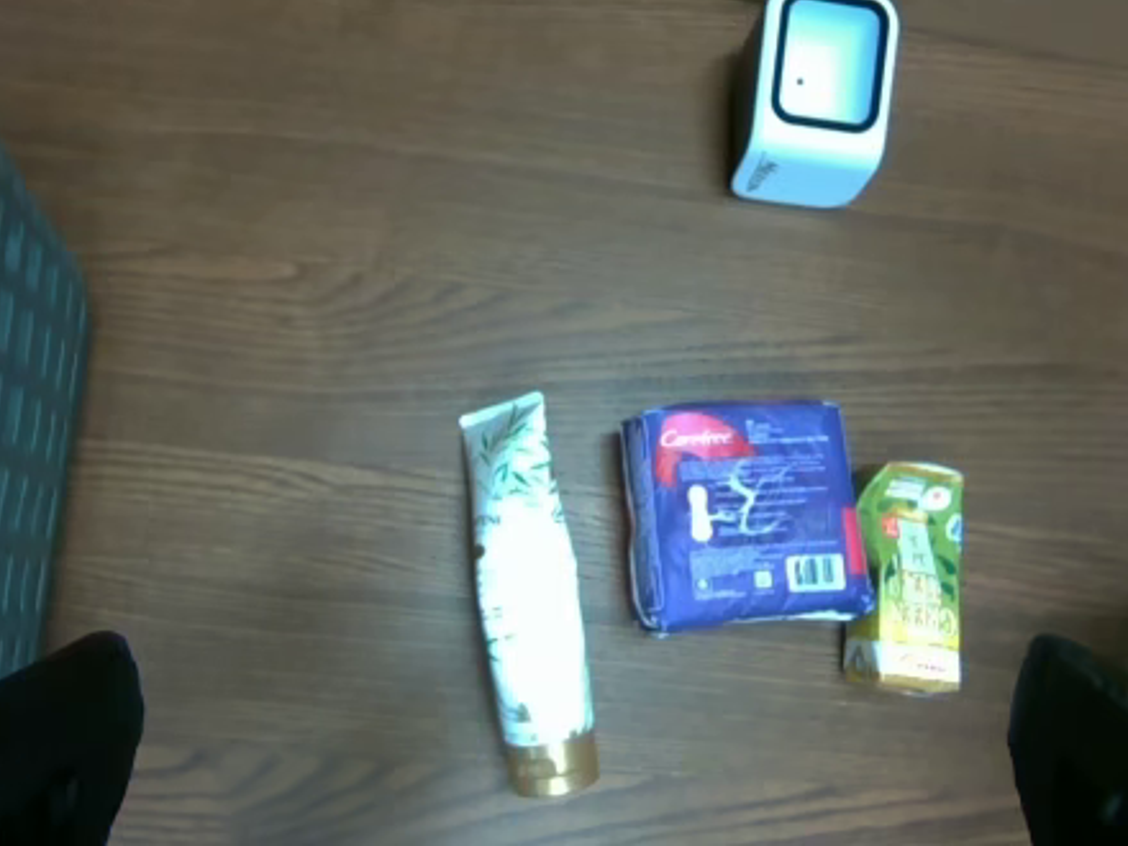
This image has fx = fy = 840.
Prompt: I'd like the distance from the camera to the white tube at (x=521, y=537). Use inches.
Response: It's about 17.7 inches away.

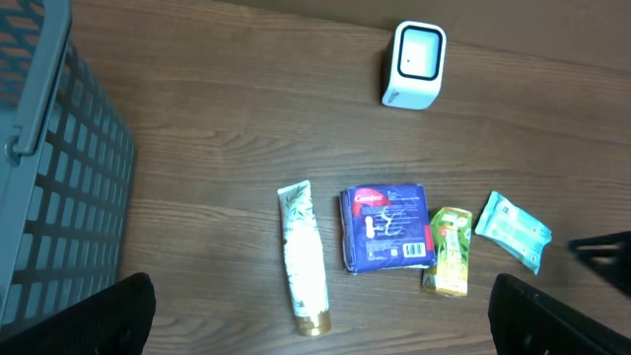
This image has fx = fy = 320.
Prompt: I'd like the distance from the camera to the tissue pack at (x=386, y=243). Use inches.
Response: It's about 18.0 inches away.

